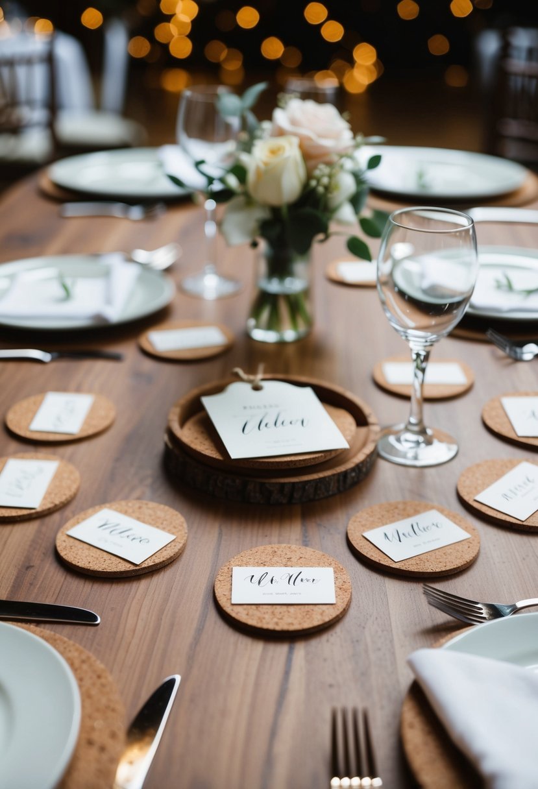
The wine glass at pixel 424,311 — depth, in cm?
105.7 cm.

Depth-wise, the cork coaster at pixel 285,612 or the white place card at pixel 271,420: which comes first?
the cork coaster

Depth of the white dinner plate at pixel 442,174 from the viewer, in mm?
Somewhere near 1943 mm.

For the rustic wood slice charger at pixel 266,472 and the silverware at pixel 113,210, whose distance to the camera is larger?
The silverware, I'd say.

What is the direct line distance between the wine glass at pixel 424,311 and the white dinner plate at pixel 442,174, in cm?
Around 93.9 cm, point to point.

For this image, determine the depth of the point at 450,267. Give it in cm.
That's 104.7 cm.

